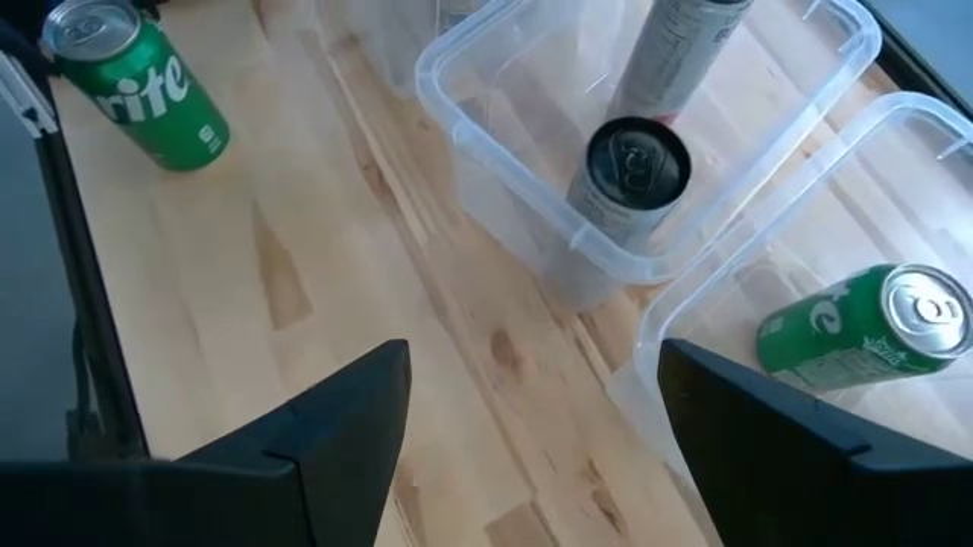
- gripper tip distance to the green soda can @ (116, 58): 34.5 cm.
